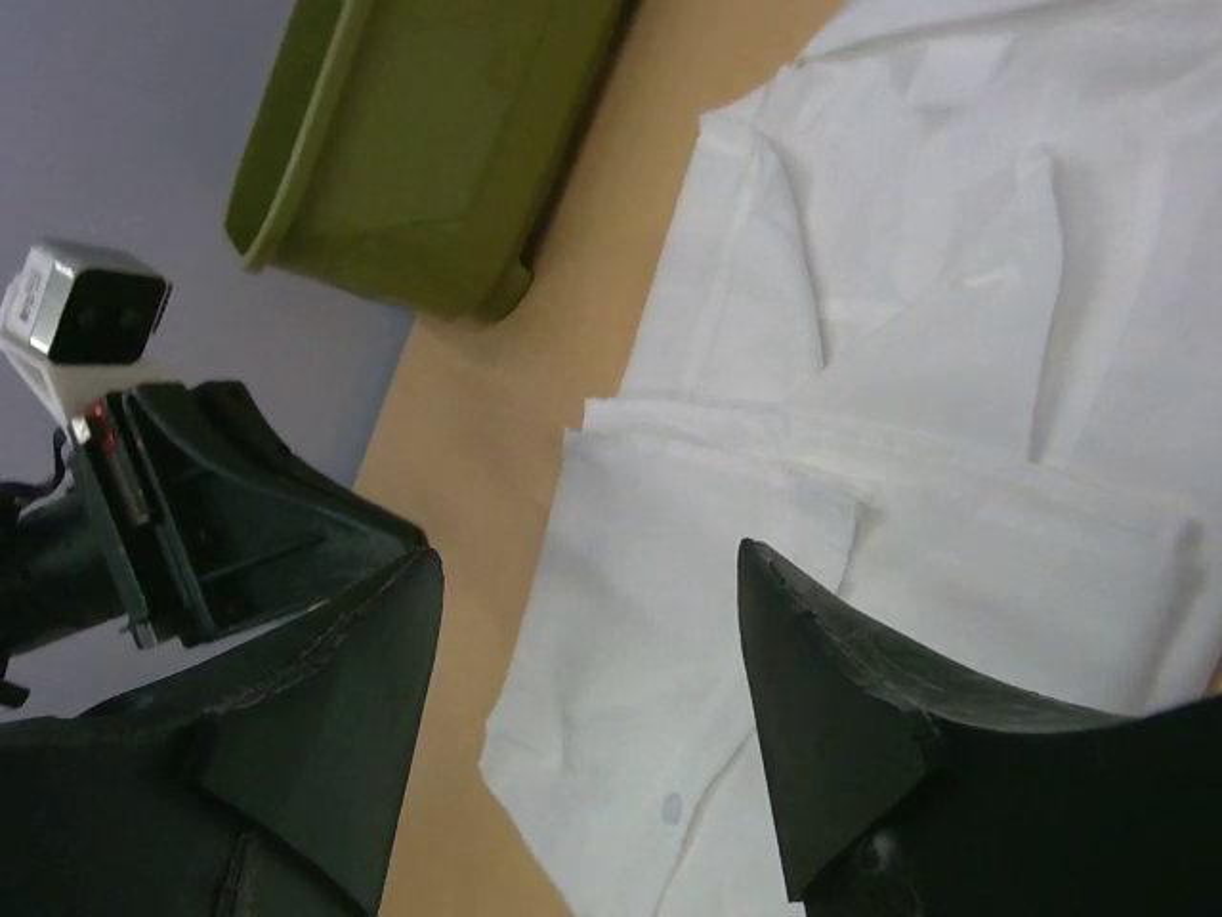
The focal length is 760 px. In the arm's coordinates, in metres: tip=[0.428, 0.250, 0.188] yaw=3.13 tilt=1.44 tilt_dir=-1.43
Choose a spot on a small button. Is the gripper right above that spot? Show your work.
Small button: pixel (673, 807)
Where the gripper would land: (938, 663)
Error right in the image ≈ -0.124 m
Error up in the image ≈ -0.033 m
Image right, in the arm's axes = (cos(yaw), sin(yaw)) = (cos(3.13), sin(3.13)) = (-1.000, 0.012)
Image up, in the arm's axes = (-sin(yaw), cos(yaw)) = (-0.012, -1.000)
Move = error right × image right + error up × image up = -0.124 × (-1.000, 0.012) + (-0.033) × (-0.012, -1.000) = (0.124, 0.032) m
New position = tip + move = (0.428, 0.250) + (0.124, 0.032) = (0.552, 0.282) m
Length of the move = √(0.124² + 0.032²) = 0.128 m
Lined up (within 0.02 m)? 0.128 ≥ 0.02, so no
